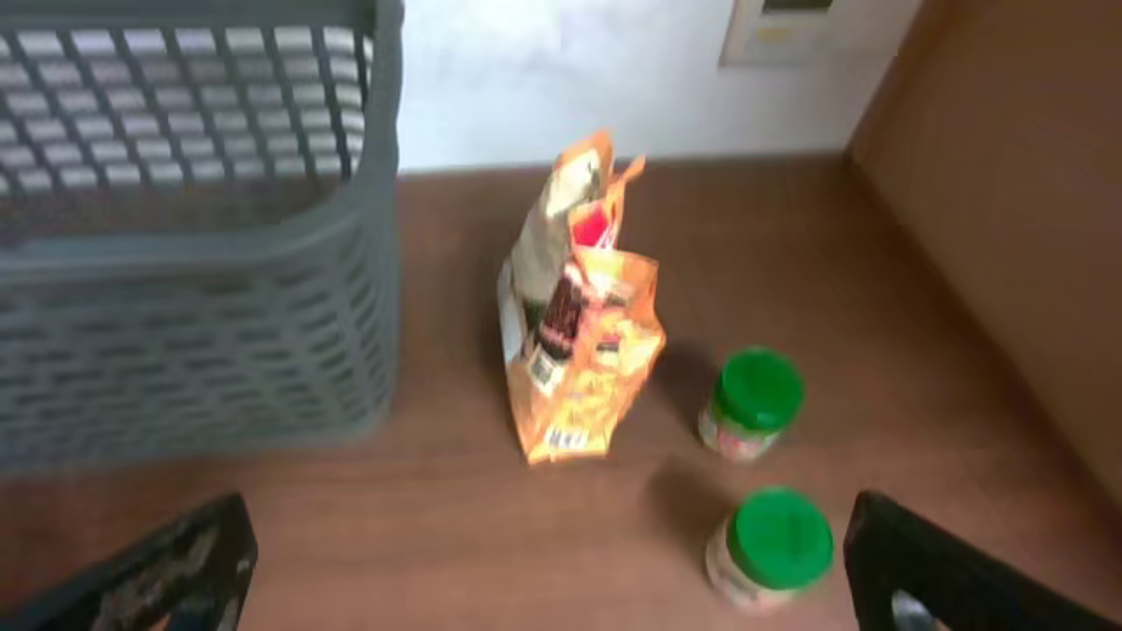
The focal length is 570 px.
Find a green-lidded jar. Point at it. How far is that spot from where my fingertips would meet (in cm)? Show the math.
Where the fingertips would meet: at (554, 522), depth ≈ 9.5 cm
Green-lidded jar: at (768, 553), depth ≈ 37.1 cm
Ahead = object depth - fingertip depth = 37.1 - 9.5 = 27.6 cm
Right of the fingertips ≈ 14.0 cm
Down from the fingertips ≈ 12.2 cm
Total distance = √(ahead² + right² + down²) = √(27.6² + 14.0² + 12.2²) = 33.3 cm
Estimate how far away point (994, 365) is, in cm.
58.1
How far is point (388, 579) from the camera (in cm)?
42.5
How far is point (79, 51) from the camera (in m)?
0.434
